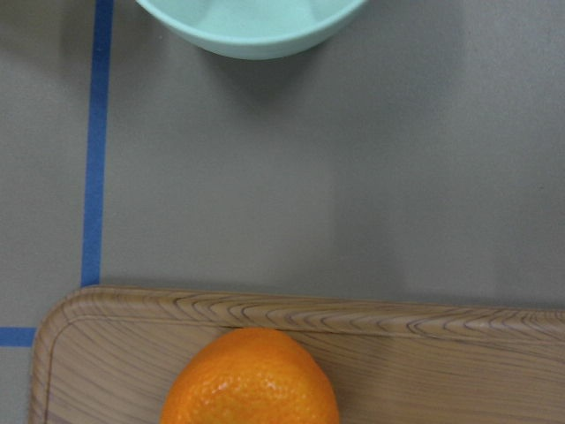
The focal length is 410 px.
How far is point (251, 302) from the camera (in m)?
0.204
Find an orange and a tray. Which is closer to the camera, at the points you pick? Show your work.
Orange: pixel (253, 375), depth ~ 15.2 cm
Tray: pixel (401, 362), depth ~ 19.5 cm
Compare the depths: 15.2 < 19.5
Closer: orange
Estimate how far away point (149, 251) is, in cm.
21.4
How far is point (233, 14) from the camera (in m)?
0.217
